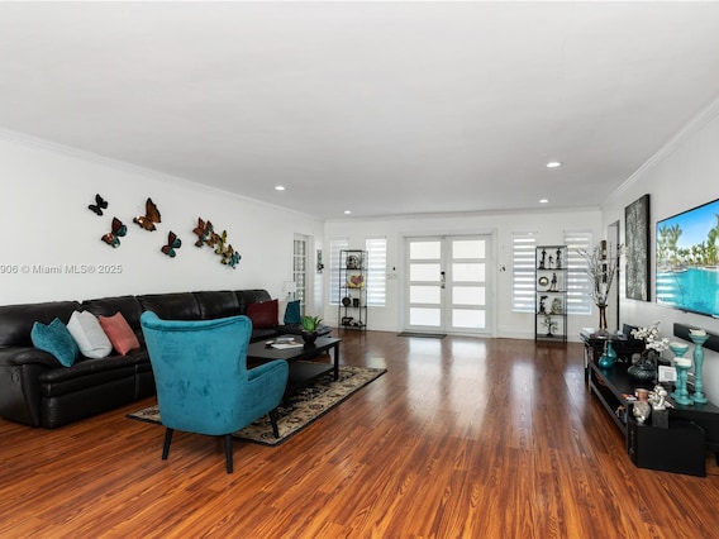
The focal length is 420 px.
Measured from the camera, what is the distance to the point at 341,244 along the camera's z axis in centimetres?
940

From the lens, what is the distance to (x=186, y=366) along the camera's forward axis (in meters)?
2.64

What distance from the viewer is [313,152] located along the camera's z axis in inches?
166

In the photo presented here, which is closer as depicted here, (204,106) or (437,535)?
(437,535)

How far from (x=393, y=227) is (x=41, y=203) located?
242 inches

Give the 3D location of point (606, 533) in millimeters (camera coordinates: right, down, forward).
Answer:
(1214, 1293, 2041)

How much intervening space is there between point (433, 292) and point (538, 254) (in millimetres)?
2163

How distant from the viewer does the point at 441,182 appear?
18.2ft

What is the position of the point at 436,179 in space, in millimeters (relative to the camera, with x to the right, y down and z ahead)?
(978, -1152, 5332)

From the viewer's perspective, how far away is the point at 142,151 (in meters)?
4.27

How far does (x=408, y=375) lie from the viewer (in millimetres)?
5165

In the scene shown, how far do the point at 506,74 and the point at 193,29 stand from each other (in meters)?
1.80

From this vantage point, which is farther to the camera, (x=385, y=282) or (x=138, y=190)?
(x=385, y=282)

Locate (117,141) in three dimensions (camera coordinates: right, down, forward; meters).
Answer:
(-2.26, -1.20, 3.95)

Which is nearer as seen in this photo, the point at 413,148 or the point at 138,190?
the point at 413,148

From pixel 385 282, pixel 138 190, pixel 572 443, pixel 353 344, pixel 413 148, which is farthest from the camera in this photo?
pixel 385 282

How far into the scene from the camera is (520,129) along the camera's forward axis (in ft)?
11.6

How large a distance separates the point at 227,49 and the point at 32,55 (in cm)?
114

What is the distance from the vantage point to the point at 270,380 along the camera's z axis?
2963 millimetres

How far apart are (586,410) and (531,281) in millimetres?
4370

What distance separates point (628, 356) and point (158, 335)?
14.1 feet

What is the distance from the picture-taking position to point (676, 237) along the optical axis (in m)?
3.46

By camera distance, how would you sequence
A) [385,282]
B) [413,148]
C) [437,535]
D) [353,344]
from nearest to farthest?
1. [437,535]
2. [413,148]
3. [353,344]
4. [385,282]
